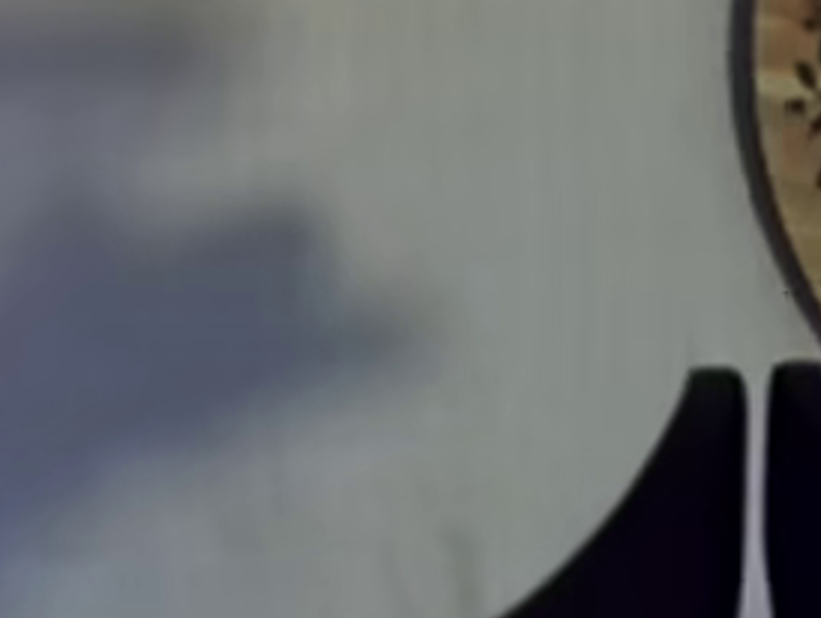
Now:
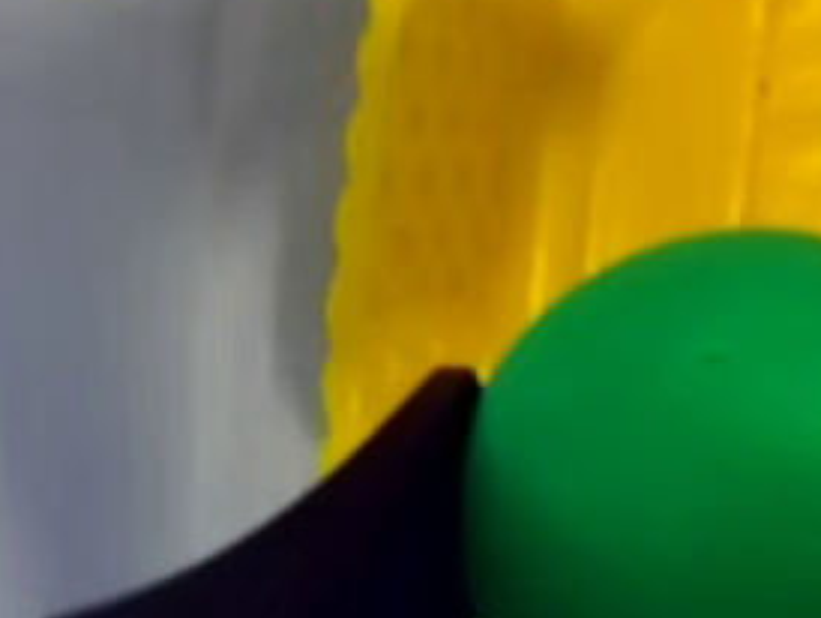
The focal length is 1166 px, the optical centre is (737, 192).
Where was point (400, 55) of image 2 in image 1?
out of view
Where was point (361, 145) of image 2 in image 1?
out of view
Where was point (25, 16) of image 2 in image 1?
out of view
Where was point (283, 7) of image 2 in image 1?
out of view
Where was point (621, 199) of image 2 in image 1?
out of view
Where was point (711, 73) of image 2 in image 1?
out of view
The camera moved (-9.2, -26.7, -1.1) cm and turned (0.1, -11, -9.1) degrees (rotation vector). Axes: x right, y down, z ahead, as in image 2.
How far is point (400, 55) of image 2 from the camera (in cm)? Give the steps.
Match in image 1: out of view, so can't triangulate
Depth by eye ≈ 23.0 cm
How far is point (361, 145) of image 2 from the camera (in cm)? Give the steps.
Match in image 1: out of view, so can't triangulate
Depth by eye ≈ 22.8 cm
